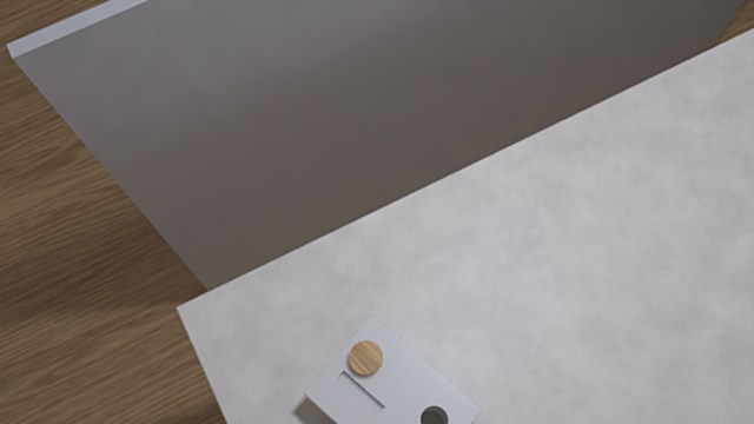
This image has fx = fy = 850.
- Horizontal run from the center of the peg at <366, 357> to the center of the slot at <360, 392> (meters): 0.045 metres
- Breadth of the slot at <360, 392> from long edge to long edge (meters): 0.014 metres
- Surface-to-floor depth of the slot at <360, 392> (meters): 0.010 metres
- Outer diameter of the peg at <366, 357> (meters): 0.045 metres
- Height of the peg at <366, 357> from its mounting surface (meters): 0.014 metres
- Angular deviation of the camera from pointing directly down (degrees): 18 deg
